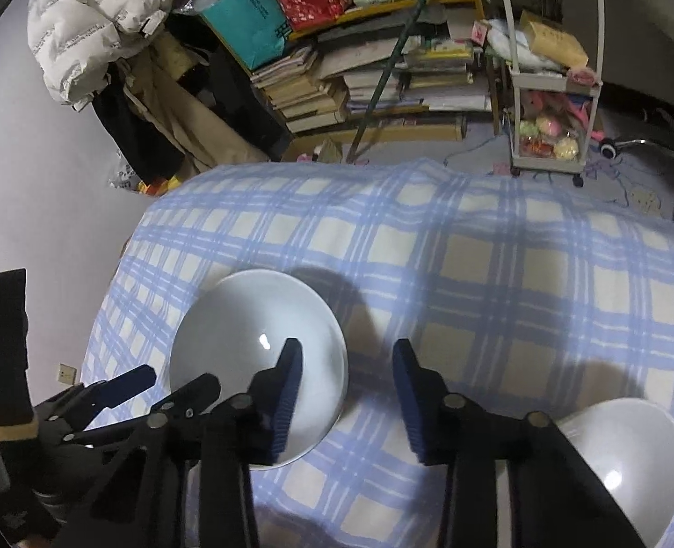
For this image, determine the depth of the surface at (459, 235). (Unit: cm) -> 17.0 cm.
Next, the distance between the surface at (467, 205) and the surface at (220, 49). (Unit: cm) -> 98.6 cm.
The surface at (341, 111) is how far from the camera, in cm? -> 77.2 cm.
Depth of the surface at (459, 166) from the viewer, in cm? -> 68.8 cm.
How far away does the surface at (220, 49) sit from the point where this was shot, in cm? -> 68.4 cm.
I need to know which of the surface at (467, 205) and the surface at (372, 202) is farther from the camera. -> The surface at (372, 202).
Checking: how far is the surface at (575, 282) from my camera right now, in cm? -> 12.4 cm.
